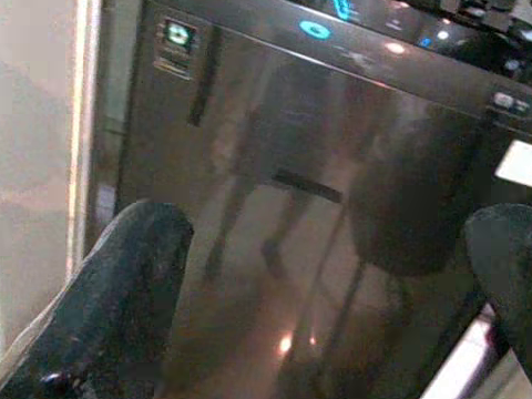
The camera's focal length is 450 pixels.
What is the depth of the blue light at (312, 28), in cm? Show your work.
Actual size ≈ 3.3 cm
Opposite edges: (300, 22), (329, 37)
Size in the image = √((329 - 300)² + (37 - 22)²) = 33 px
Depth = focal length · actual size / size in the image = 450 · 3.3 / 33 = 45.0 cm
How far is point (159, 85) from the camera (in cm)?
50.5
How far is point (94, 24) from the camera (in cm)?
47.3
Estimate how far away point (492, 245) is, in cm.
9.2
